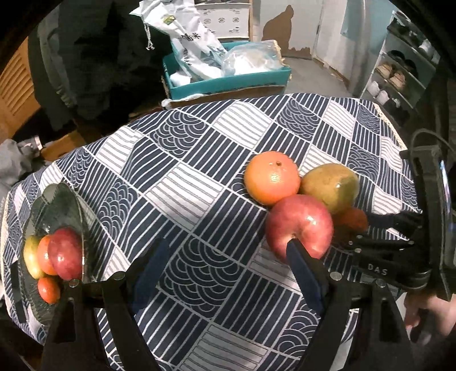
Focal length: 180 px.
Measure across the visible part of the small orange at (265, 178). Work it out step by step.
Actual size ≈ 6.4 cm
Endpoints: (246, 188), (296, 164)
Size in pixels = sqrt((296 - 246)^2 + (188 - 164)^2) = 55 px
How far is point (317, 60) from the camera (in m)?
1.217
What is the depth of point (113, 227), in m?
0.188
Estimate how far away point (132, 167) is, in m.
0.216
